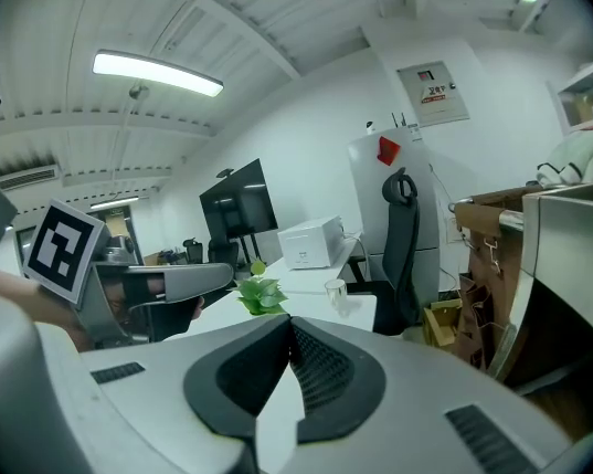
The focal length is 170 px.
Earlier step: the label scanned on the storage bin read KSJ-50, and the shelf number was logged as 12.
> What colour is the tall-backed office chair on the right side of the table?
Black.
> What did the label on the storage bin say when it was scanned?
The storage bin's label read KSJ-50.
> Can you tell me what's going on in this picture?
A gripper with dark fingertips is pointed at a white table holding a small green plant, a cup and a white box, in an office with a black chair and a large screen.
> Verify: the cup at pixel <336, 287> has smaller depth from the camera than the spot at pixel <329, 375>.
No
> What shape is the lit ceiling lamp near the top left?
It is a long, narrow rectangle with rounded corners.
